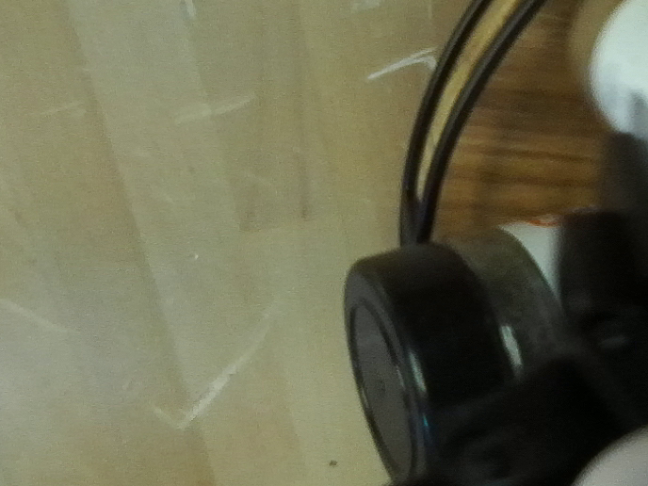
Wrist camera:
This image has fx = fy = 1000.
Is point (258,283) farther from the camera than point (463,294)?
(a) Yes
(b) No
a
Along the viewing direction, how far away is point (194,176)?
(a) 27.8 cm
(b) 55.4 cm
a
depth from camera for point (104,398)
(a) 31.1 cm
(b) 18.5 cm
a
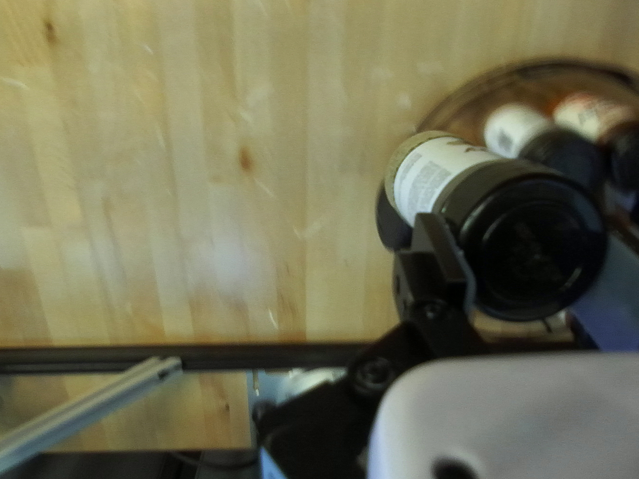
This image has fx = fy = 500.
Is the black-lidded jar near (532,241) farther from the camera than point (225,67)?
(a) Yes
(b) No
b
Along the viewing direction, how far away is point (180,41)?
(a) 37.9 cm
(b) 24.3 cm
a
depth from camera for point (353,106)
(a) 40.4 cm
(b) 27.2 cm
a
